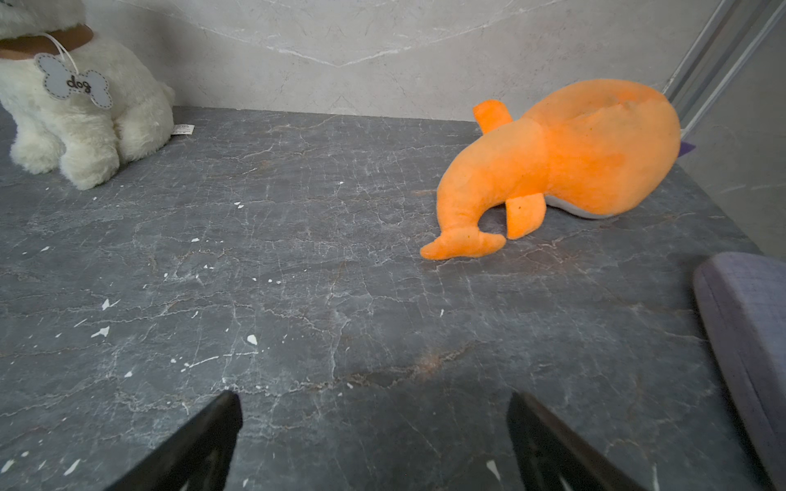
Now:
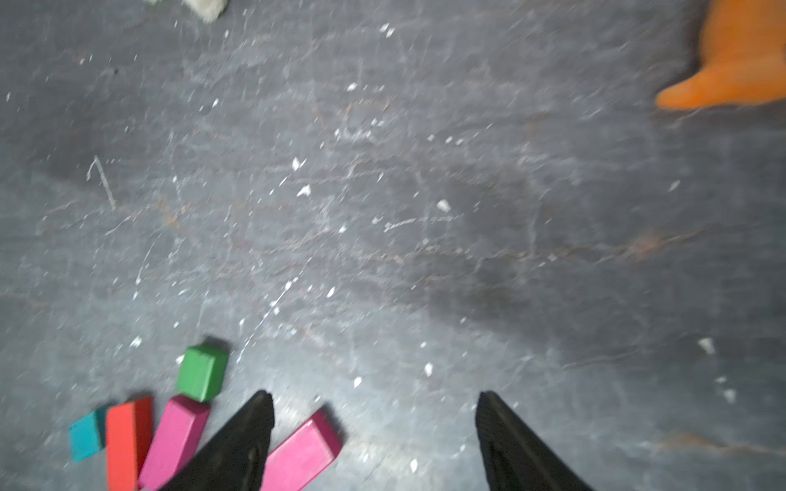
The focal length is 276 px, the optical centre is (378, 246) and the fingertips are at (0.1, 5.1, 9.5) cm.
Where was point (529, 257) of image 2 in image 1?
[329, 387]
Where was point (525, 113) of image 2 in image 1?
[334, 261]
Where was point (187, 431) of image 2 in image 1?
out of view
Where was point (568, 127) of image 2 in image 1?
[364, 271]
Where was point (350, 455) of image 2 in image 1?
out of view
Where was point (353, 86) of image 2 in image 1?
[197, 239]
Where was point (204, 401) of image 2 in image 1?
out of view
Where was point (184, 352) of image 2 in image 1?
out of view
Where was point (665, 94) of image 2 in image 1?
[423, 249]
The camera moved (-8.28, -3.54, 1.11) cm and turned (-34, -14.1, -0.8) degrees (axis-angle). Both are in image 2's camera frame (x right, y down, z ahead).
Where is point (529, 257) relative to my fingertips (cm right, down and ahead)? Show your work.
Match in image 1: (329, 387)
Lens distortion: small
Without the rotation = (329, 387) rotated by (34, 14.1, 0.8) degrees = (400, 211)
Shift in x = 400 − 529 = -129 px
Pixels from centre = 400 − 378 = 22 px
Depth = (focal length × move right − pixels from centre × move ahead) / shift = (276 × (-8.28) − 22 × 1.11) / (-129) = (-2285.28 − 24.42) / (-129) = -2309.7 / (-129) = 17.9 cm
Right of the camera = (x − centre x) × depth / focal length = (529 − 378) × 17.9 / 276 = 9.8 cm
Down from the camera = (y − centre y) × depth / focal length = (257 − 246) × 17.9 / 276 = 0.7 cm
From the fingertips = (right, down, depth) − fingertips = (9.8, 0.7, 17.9) − (0.1, 5.1, 9.5) = (9.7, -4.4, 8.4) cm
Is that point where the fingertips would close? no
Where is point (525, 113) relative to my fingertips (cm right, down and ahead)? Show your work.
Match in image 1: (334, 261)
Lens distortion: small
Without the rotation = (334, 261) rotated by (34, 14.1, 0.8) degrees = (404, 80)
Shift in x = 404 − 525 = -121 px
Pixels from centre = 404 − 378 = 26 px
Depth = (focal length × move right − pixels from centre × move ahead) / shift = (276 × (-8.28) − 26 × 1.11) / (-121) = (-2285.28 − 28.86) / (-121) = -2314.14 / (-121) = 19.1 cm
Right of the camera ≈ 10.2 cm
Down from the camera ≈ -8.6 cm
From the fingertips = (right, down, depth) − fingertips = (10.2, -8.6, 19.1) − (0.1, 5.1, 9.5) = (10.1, -13.7, 9.6) cm
Is that point where the fingertips would close? no
